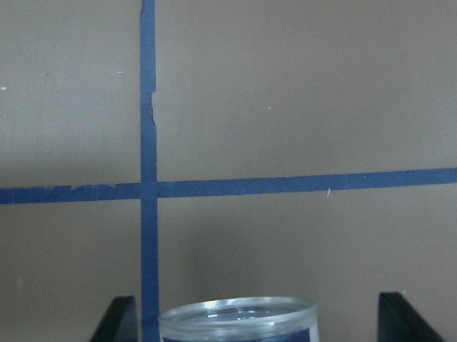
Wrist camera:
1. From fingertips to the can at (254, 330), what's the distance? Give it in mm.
The fingertips are 10 millimetres from the can at (254, 330).
